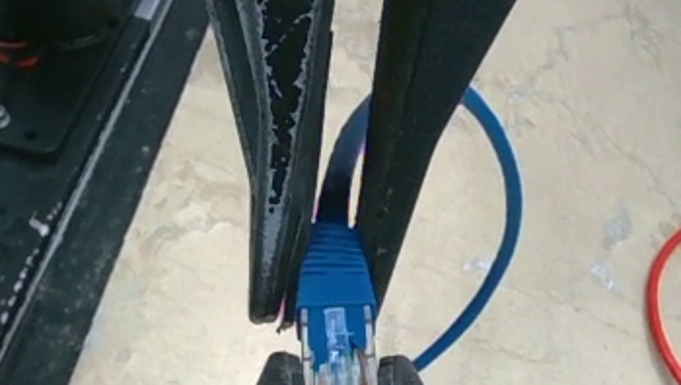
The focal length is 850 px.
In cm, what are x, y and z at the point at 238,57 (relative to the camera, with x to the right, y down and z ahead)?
(-2.0, -2.6, 16.6)

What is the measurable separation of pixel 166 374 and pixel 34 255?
0.291 feet

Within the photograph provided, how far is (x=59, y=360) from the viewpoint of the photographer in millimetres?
368

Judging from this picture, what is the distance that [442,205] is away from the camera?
0.471 m

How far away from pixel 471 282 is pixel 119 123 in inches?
8.22

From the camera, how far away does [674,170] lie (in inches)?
20.74

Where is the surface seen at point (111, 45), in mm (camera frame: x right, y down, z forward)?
(-130, -83, 495)

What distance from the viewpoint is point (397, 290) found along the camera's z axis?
426mm

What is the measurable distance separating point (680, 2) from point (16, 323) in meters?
0.534

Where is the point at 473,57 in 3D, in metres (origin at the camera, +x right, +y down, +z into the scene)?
(0.022, -0.022, 0.140)

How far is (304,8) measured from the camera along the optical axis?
0.136 metres

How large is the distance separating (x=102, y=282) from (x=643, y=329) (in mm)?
276

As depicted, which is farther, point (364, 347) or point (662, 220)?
point (662, 220)

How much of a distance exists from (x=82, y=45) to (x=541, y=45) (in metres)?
0.301

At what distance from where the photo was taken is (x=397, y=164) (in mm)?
147

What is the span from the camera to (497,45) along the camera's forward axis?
1.899 ft

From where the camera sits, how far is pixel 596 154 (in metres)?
0.523

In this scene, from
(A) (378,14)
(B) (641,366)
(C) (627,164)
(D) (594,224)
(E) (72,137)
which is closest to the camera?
(B) (641,366)

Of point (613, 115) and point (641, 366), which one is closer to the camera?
point (641, 366)

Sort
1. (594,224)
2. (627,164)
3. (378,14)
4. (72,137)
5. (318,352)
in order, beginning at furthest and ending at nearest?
(378,14) → (627,164) → (594,224) → (72,137) → (318,352)

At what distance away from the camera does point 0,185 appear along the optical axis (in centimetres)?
42.2

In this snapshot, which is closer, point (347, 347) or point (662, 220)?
point (347, 347)
